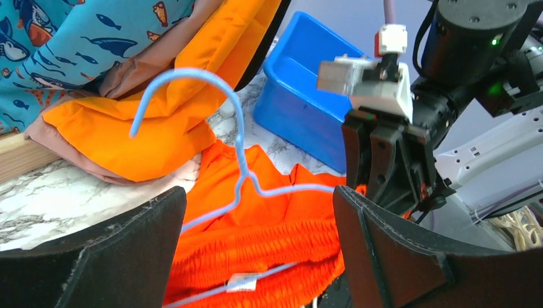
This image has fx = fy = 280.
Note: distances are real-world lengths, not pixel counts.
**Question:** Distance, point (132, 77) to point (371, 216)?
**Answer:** Around 29.6 centimeters

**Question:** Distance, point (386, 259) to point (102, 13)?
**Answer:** Around 24.4 centimeters

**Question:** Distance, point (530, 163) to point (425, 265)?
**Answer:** Around 85.9 centimeters

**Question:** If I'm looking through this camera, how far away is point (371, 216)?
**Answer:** Around 9.9 centimeters

